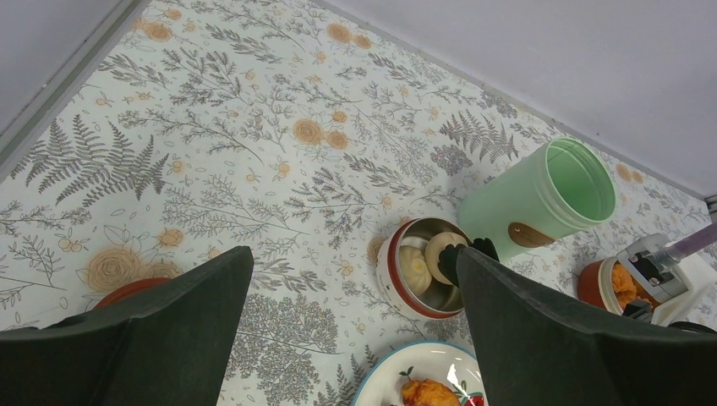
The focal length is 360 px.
How far should you strafe to line up with the white plate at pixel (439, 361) in centimetres? Count right as positive.
+9.1
What advance is still needed to bring the fingertips level with the white plate in centimetres?
4.7
